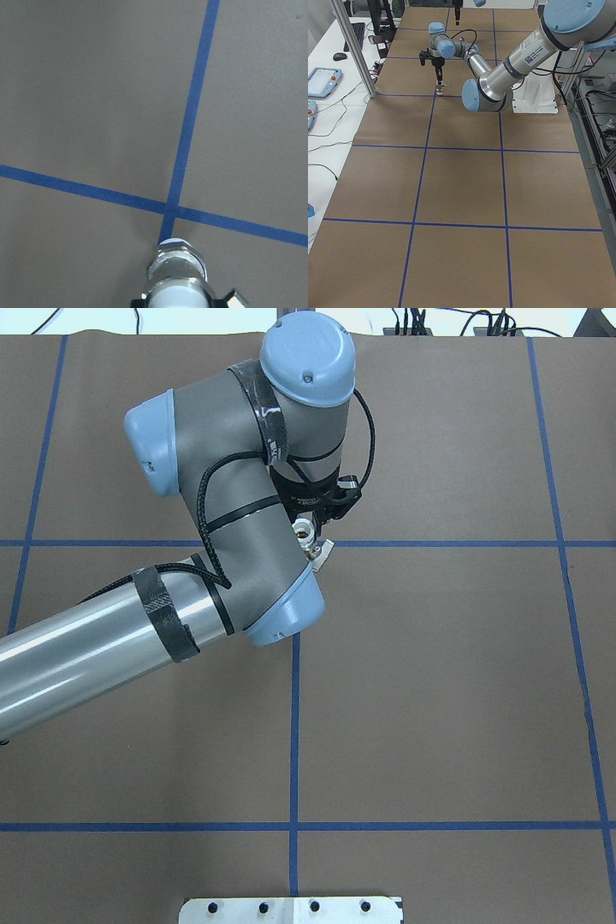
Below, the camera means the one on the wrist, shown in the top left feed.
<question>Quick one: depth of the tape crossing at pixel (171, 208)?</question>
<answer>About 25.5 cm</answer>
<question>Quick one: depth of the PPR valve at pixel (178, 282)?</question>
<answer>About 15.4 cm</answer>
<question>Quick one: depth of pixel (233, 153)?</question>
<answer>About 25.5 cm</answer>
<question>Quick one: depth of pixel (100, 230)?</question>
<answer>About 25.6 cm</answer>
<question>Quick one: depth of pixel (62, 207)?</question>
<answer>About 25.7 cm</answer>
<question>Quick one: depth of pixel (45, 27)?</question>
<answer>About 26.2 cm</answer>
